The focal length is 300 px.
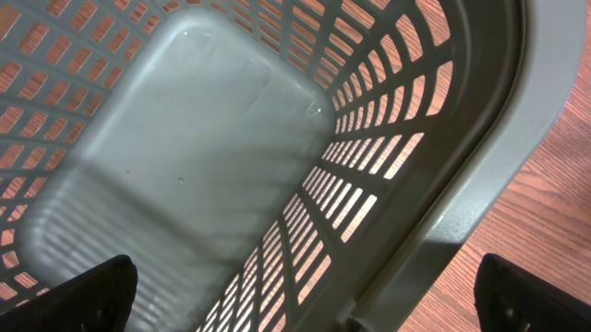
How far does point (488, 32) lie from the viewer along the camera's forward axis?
0.353 ft

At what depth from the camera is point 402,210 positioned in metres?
0.109

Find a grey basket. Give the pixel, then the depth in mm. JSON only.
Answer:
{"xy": [462, 212], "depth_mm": 99}

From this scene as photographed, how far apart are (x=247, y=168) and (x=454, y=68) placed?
25.8cm

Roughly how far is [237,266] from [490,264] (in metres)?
0.303

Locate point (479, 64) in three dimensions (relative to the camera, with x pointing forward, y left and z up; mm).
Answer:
(112, -69, 39)

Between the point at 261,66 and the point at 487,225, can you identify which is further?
the point at 487,225

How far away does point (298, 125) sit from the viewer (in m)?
0.347

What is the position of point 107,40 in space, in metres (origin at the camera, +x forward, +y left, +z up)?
(0.293, 0.187, 0.125)

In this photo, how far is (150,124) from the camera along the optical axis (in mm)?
342

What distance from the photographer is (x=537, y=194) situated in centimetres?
38.3

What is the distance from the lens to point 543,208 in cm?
38.4

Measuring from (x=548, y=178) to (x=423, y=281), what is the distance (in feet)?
1.315

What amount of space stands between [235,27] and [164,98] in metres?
0.114

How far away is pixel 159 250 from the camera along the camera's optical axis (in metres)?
0.346

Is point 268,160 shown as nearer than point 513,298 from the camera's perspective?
No

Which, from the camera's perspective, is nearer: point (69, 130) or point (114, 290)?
point (114, 290)

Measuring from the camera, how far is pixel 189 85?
34.3 cm
